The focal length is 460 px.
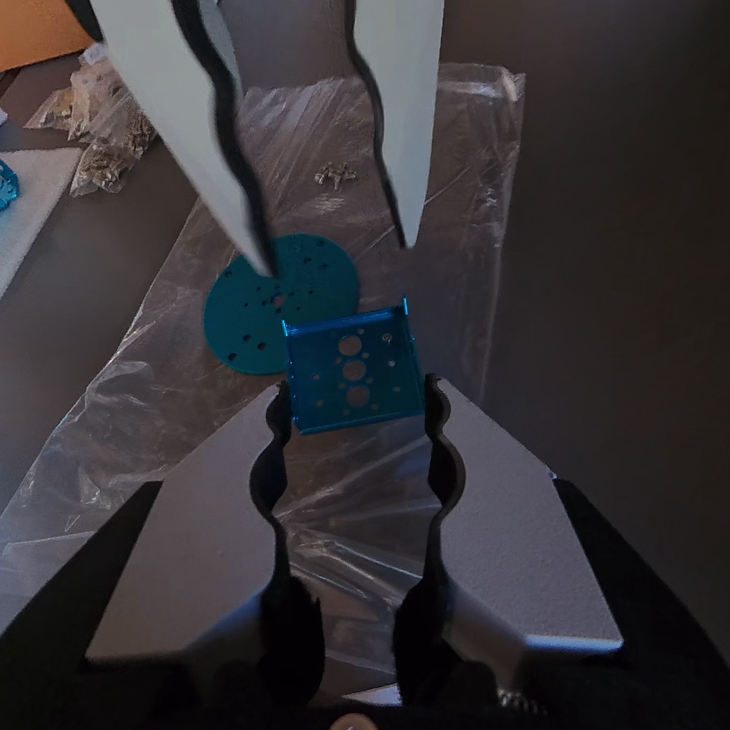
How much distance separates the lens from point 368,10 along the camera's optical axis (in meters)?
0.112

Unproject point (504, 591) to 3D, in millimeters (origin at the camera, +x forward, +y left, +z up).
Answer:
(66, -22, -35)

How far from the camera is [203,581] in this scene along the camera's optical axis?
6.8 cm

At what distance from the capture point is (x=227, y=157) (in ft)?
0.417

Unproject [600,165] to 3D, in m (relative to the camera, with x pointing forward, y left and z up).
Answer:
(0.219, -0.106, 0.086)

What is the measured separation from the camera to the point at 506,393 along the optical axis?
6.92 inches

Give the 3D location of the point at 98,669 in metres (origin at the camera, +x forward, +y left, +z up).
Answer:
(0.055, 0.035, -0.041)

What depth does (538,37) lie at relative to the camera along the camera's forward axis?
0.274 meters

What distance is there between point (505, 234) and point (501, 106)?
8.4 cm

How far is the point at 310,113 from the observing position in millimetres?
293

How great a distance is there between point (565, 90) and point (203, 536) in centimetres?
27.0

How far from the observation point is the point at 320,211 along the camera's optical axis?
9.87 inches

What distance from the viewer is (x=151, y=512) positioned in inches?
3.19

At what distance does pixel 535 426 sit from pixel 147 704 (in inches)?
5.81

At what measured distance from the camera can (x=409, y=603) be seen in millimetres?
145
